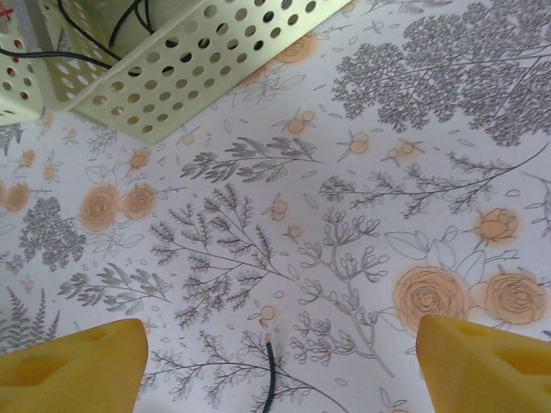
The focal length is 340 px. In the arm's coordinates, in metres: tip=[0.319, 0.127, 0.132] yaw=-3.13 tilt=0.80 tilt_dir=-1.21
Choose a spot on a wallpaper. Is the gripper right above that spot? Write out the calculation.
Wallpaper: pixel (360, 191)
Spot straight below the gripper: (346, 320)
Offset right in the picture ≈ 0.016 m
Offset up in the picture ≈ 0.078 m
Picture right, in the arm's axes = (cos(yaw), sin(yaw)) = (cos(-3.13), sin(-3.13)) = (-1.000, -0.012)
Picture up, in the arm's axes = (-sin(yaw), cos(yaw)) = (0.012, -1.000)
Move = offset right × picture right + offset up × picture up = 0.016 × (-1.000, -0.012) + 0.078 × (0.012, -1.000) = (-0.015, -0.078) m
Goal = tip + move = (0.319, 0.127) + (-0.015, -0.078) = (0.304, 0.049) m
Length of the move = √((-0.015)² + (-0.078)²) = 0.079 m
Lined up (within 0.02 m)? 0.079 ≥ 0.02, so no
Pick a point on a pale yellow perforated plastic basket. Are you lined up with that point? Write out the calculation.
Pale yellow perforated plastic basket: pixel (209, 43)
Spot straight below the gripper: (346, 320)
Offset right in the picture ≈ -0.064 m
Offset up in the picture ≈ 0.171 m
Picture right, in the arm's axes = (cos(yaw), sin(yaw)) = (cos(-3.13), sin(-3.13)) = (-1.000, -0.012)
Picture up, in the arm's axes = (-sin(yaw), cos(yaw)) = (0.012, -1.000)
Move = offset right × picture right + offset up × picture up = -0.064 × (-1.000, -0.012) + 0.171 × (0.012, -1.000) = (0.066, -0.170) m
Goal = tip + move = (0.319, 0.127) + (0.066, -0.170) = (0.385, -0.043) m
Length of the move = √(0.066² + (-0.170)²) = 0.182 m
Lined up (within 0.02 m)? 0.182 ≥ 0.02, so no
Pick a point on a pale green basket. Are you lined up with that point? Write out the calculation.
Pale green basket: pixel (21, 103)
Spot straight below the gripper: (346, 320)
Offset right in the picture ≈ -0.283 m
Offset up in the picture ≈ 0.195 m
Picture right, in the arm's axes = (cos(yaw), sin(yaw)) = (cos(-3.13), sin(-3.13)) = (-1.000, -0.012)
Picture up, in the arm's axes = (-sin(yaw), cos(yaw)) = (0.012, -1.000)
Move = offset right × picture right + offset up × picture up = -0.283 × (-1.000, -0.012) + 0.195 × (0.012, -1.000) = (0.285, -0.192) m
Goal = tip + move = (0.319, 0.127) + (0.285, -0.192) = (0.604, -0.065) m
Length of the move = √(0.285² + (-0.192)²) = 0.344 m
Lined up (within 0.02 m)? 0.344 ≥ 0.02, so no
